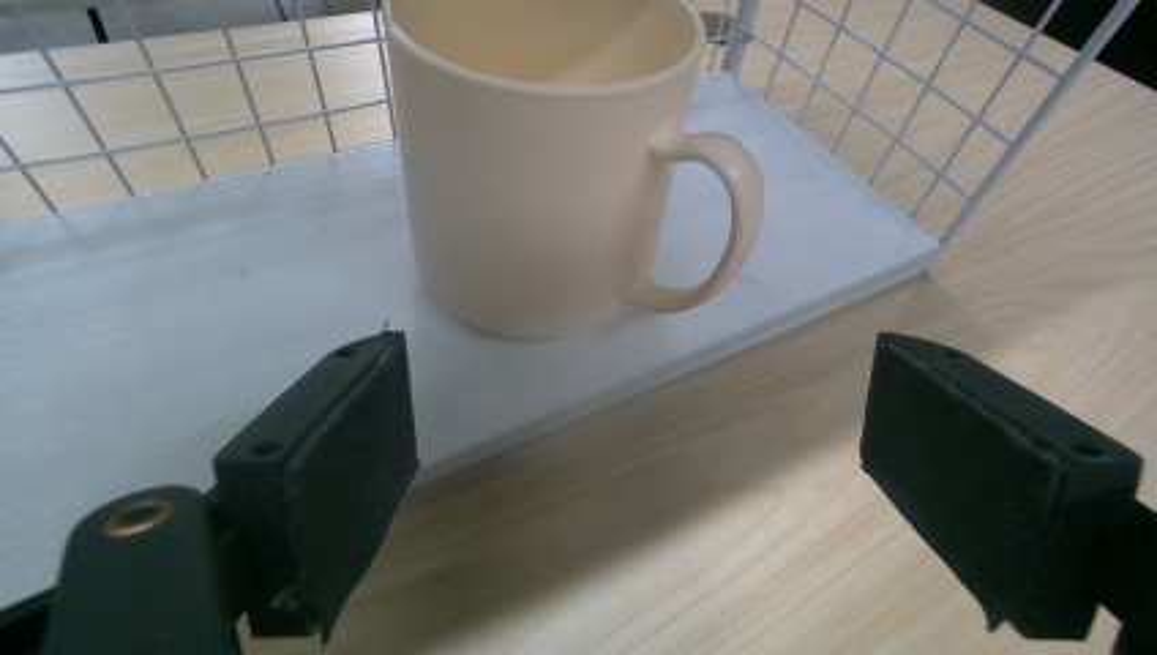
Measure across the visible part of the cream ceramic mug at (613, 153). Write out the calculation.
True span ≈ 9.0 cm
Opposite edges: (404, 177), (738, 140)
Span in pixels = sqrt((738 - 404)^2 + (177 - 140)^2) = 336 px
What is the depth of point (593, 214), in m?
0.15
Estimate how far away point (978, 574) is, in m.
0.07
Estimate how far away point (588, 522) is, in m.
0.18
